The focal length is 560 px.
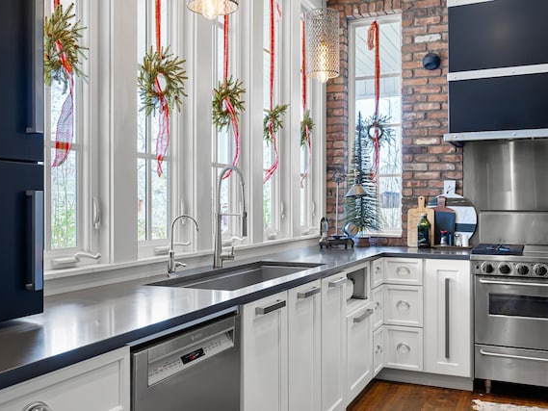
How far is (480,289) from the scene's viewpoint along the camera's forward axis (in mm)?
3895

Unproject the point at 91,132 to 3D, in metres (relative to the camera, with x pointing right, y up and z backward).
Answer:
(-0.80, 0.32, -2.48)

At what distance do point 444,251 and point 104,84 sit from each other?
9.35ft

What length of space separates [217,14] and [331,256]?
6.04 feet

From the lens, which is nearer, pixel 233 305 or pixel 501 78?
pixel 233 305

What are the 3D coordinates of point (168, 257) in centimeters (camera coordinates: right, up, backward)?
(-54, -27, -287)

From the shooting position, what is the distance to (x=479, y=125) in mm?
4160

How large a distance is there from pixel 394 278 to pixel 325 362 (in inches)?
50.9

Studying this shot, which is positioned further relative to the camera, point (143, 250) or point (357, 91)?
point (357, 91)

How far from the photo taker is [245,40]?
3.78 m

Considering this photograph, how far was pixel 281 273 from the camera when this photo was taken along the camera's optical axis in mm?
3312

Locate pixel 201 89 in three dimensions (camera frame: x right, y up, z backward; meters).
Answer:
(-0.41, 0.65, -3.18)

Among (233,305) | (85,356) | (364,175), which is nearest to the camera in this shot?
(85,356)

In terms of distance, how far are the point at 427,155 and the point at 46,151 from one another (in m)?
3.34

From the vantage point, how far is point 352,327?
11.3ft

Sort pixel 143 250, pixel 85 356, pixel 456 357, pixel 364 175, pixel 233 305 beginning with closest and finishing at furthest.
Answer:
pixel 85 356 < pixel 233 305 < pixel 143 250 < pixel 456 357 < pixel 364 175

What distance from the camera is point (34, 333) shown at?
4.94 ft

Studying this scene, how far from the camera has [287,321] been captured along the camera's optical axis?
2591mm

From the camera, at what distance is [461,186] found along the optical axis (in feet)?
15.2

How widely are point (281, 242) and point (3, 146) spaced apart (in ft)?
9.15

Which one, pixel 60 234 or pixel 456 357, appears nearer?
pixel 60 234

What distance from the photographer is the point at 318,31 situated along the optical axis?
386cm

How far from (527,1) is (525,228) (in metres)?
1.70
